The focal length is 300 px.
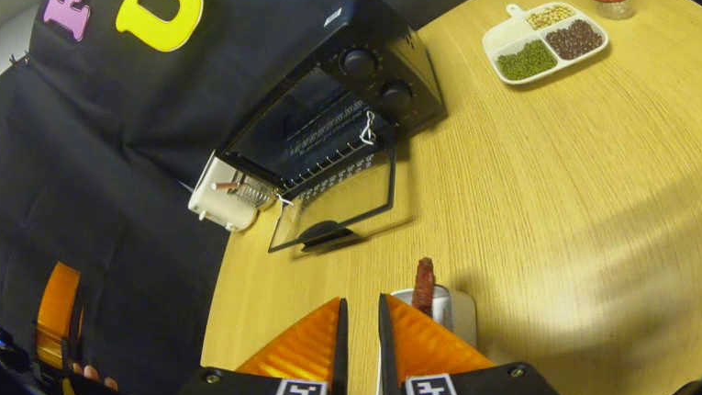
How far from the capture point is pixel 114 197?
107.7cm

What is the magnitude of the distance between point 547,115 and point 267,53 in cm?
65.9

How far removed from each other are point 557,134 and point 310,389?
0.282m

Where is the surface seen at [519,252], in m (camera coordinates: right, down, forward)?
(0.135, 0.052, 0.208)

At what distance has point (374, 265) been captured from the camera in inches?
13.12

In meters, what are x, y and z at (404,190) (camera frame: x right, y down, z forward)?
(0.065, -0.009, 0.357)

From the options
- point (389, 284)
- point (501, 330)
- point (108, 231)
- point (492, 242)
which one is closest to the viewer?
point (501, 330)

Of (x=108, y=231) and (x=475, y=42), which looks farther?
(x=108, y=231)

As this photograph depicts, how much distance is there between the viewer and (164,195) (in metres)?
1.156

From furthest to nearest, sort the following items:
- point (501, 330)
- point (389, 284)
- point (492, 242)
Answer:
point (389, 284) → point (492, 242) → point (501, 330)

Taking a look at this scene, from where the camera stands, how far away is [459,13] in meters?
0.451

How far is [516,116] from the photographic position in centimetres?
26.6

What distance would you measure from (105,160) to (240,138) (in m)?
1.139

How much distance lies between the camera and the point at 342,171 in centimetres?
42.3

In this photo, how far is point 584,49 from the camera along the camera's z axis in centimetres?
20.1

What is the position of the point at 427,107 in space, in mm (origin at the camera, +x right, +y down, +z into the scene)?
(94, -125, 340)

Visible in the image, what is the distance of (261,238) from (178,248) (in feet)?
2.509

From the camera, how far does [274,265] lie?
1.732 ft

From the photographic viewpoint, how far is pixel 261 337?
0.441m

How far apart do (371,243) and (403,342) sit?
10.31 inches

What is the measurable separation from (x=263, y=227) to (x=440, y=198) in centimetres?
47.1

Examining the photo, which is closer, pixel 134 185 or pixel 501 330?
pixel 501 330

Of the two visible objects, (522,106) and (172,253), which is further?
(172,253)
